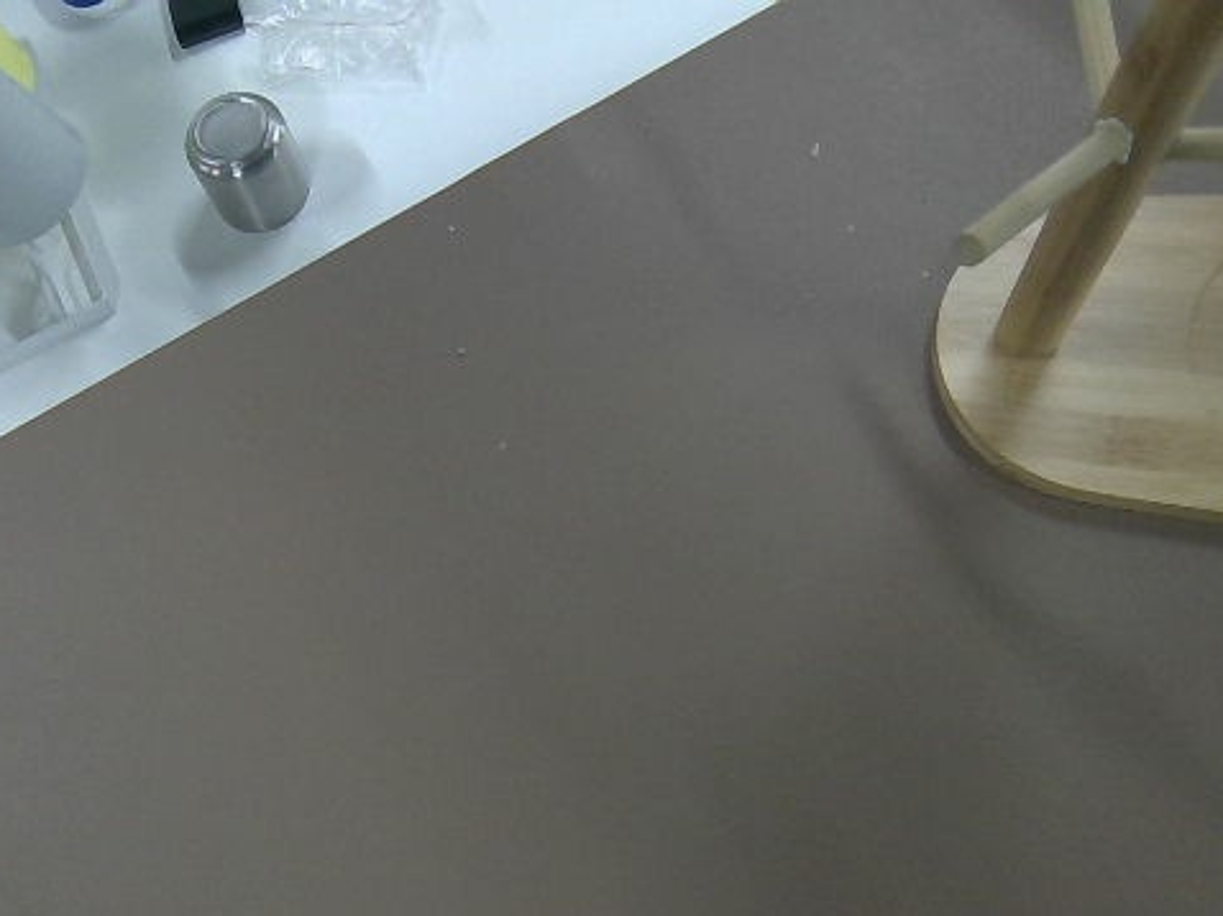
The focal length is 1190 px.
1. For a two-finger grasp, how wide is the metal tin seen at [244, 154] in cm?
5.3 cm
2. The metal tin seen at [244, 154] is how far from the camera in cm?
63.0 cm
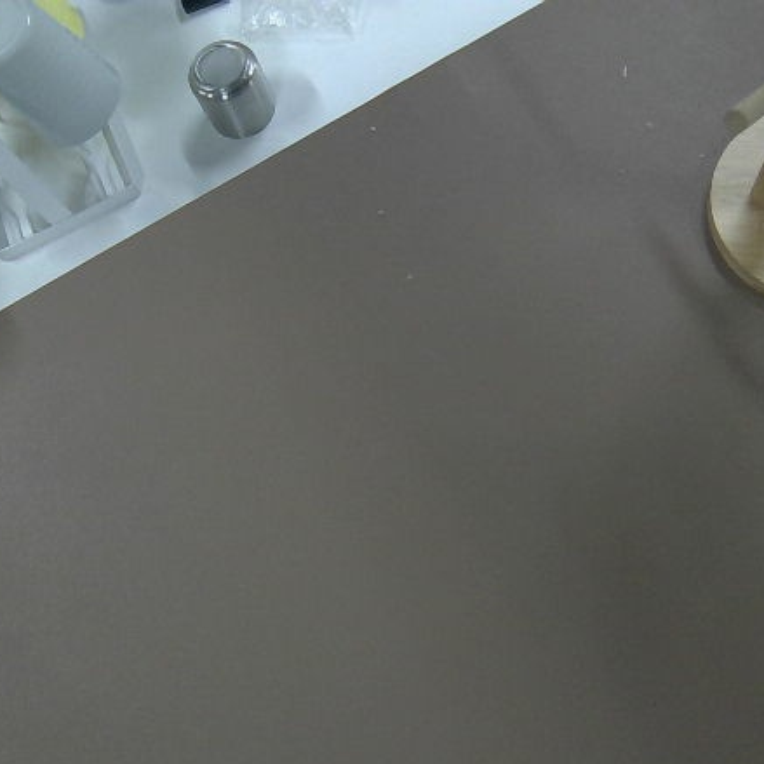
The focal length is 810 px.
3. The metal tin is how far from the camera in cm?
62.0 cm
